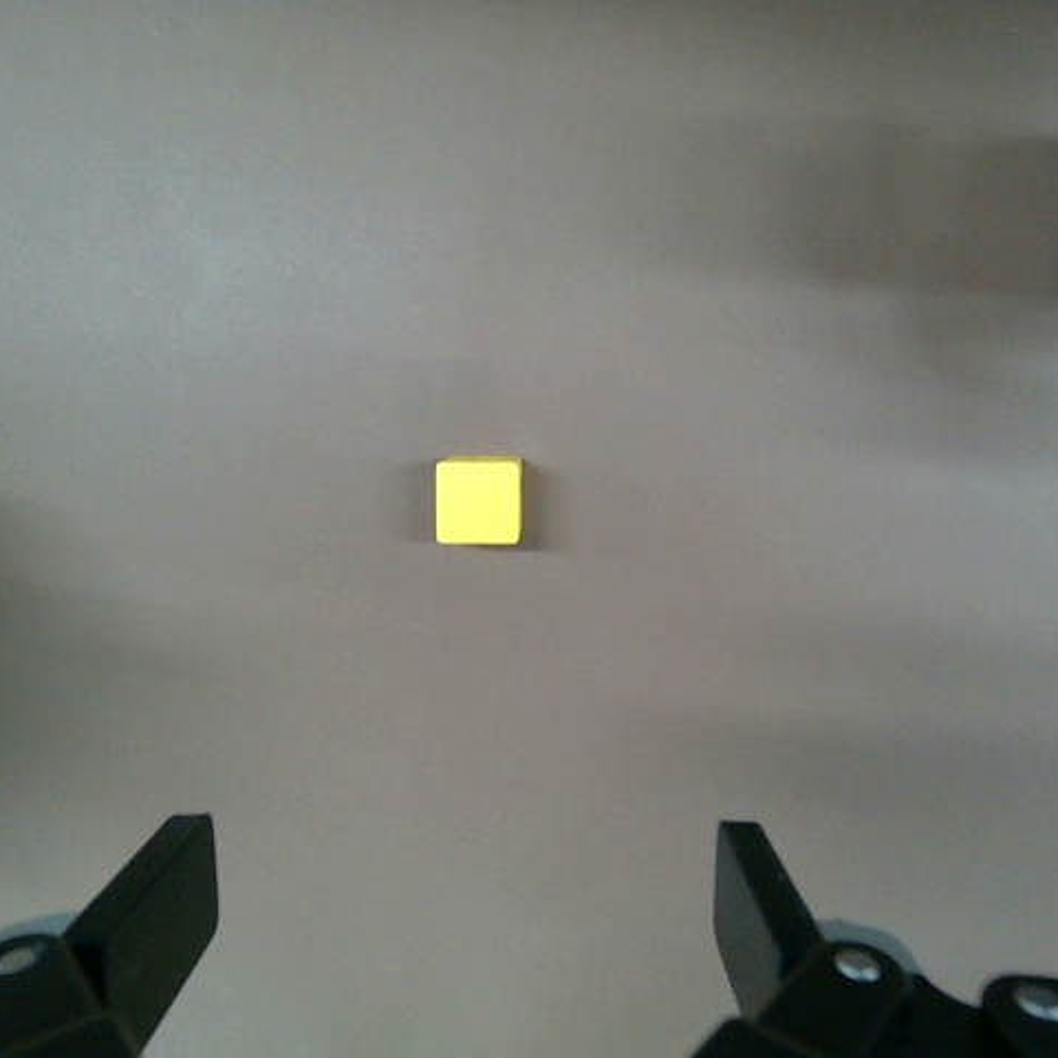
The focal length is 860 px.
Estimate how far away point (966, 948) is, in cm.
58.6
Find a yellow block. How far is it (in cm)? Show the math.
Position in the image: (477, 486)
Opposite edges: (479, 457), (479, 543)
Apparent span = 543 - 457 = 86 px
Physical span: about 5.2 cm
Depth = focal length * physical span / apparent span = 860 * 5.2 / 86 = 52.0 cm
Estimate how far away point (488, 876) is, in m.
0.598
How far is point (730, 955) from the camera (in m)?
0.136
